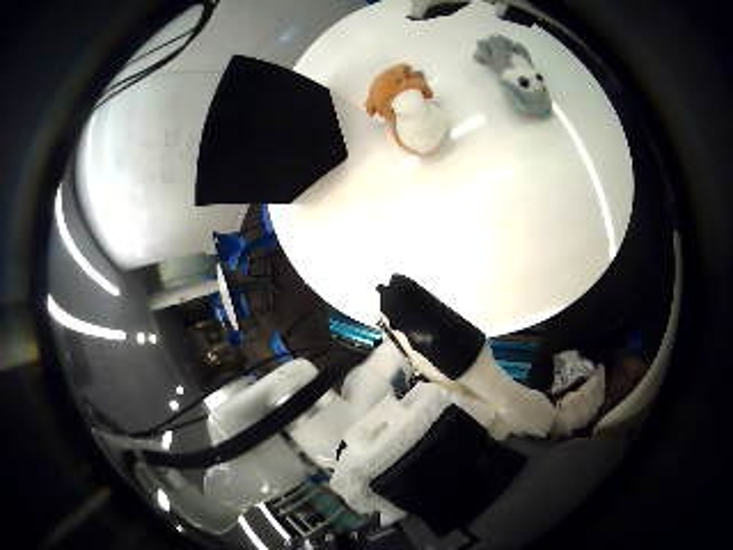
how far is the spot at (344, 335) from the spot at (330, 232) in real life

About 355 millimetres.

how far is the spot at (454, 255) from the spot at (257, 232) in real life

About 2983 millimetres.

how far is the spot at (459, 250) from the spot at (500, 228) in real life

About 73 millimetres.

